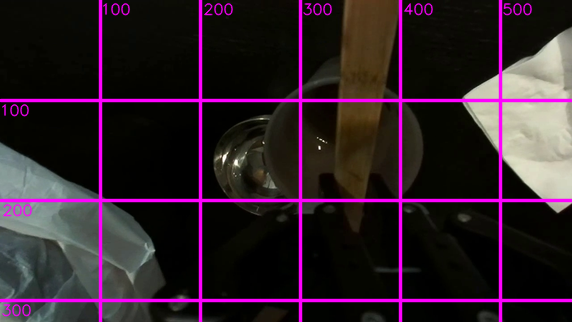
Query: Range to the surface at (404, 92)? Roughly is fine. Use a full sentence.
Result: Seen from the camera, the surface at (404, 92) lies at a depth of 14 inches.
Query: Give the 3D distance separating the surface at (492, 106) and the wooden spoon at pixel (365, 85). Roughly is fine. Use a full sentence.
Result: The surface at (492, 106) and the wooden spoon at pixel (365, 85) sit about 11 inches from each other.
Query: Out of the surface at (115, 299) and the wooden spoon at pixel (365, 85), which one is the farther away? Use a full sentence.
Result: Between the surface at (115, 299) and the wooden spoon at pixel (365, 85), the one lying at greater depth is the surface at (115, 299).
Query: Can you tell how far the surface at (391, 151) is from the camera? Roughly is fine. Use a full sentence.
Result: Looking through the camera, the surface at (391, 151) is about 9 inches away.
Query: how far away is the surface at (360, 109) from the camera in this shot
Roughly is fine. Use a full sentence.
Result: The range from the camera to the surface at (360, 109) is 5 inches.
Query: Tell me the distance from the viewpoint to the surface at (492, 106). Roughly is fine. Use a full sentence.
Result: Measured from the camera, the surface at (492, 106) is 13 inches away.
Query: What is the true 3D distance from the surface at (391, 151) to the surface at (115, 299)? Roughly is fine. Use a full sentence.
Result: The Euclidean distance from the surface at (391, 151) to the surface at (115, 299) measures 8 inches.
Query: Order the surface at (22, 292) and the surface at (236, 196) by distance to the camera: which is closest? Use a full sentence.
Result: Of the two, the surface at (22, 292) and the surface at (236, 196), the one nearest the camera is the surface at (22, 292).
